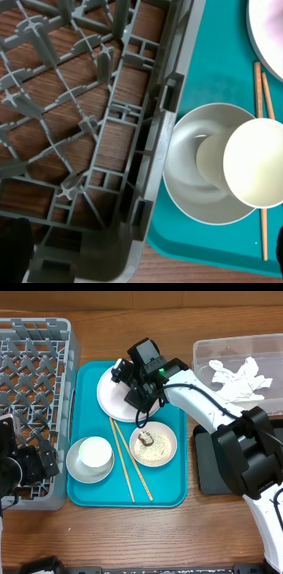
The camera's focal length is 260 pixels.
- camera range to the spot at pixel column 108, row 11: 0.274 meters
- the spot at pixel column 272, row 156 depth value: 0.221 meters
- far object the spot at pixel column 166, row 81 vs the spot at pixel column 16, row 161: the spot at pixel column 16, row 161
- distance camera to the spot at pixel column 194, row 210: 0.267 meters
- range to the spot at pixel column 166, row 165: 0.277 meters
